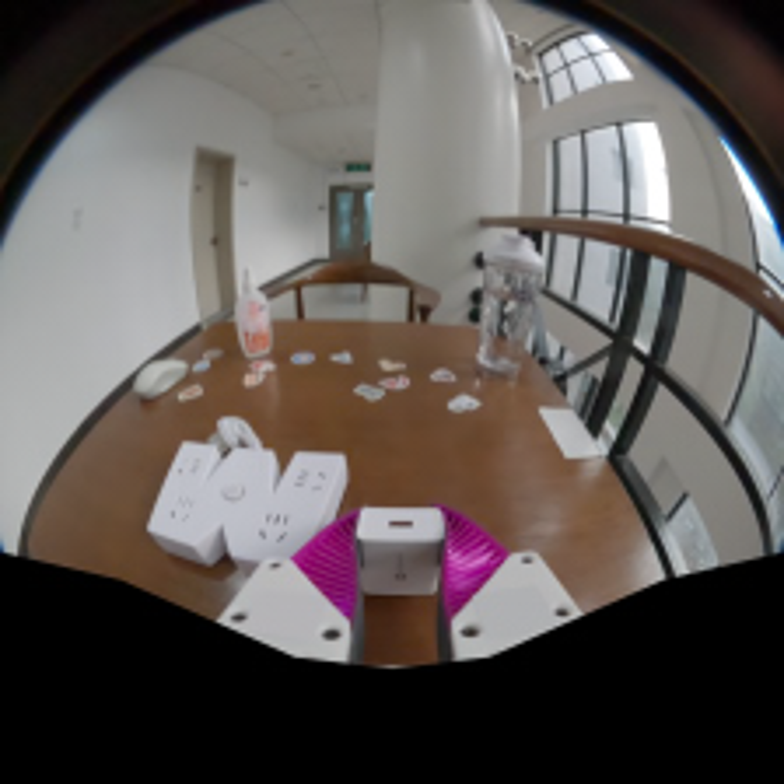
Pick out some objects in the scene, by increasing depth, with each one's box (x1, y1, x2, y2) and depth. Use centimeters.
white power strip: [452, 553, 581, 662], 6.8 cm
white power strip: [217, 560, 350, 662], 6.9 cm
white power strip: [357, 508, 444, 595], 13.0 cm
white power strip: [147, 441, 280, 567], 19.5 cm
white power strip: [224, 452, 346, 570], 21.2 cm
white card: [539, 406, 606, 458], 33.0 cm
clear plastic water bottle: [476, 234, 542, 378], 35.2 cm
white computer mouse: [133, 360, 189, 399], 35.7 cm
small sticker: [448, 396, 483, 413], 37.8 cm
small sticker: [354, 385, 385, 402], 39.1 cm
small sticker: [378, 374, 410, 392], 42.0 cm
brown wooden chair: [266, 259, 441, 322], 81.6 cm

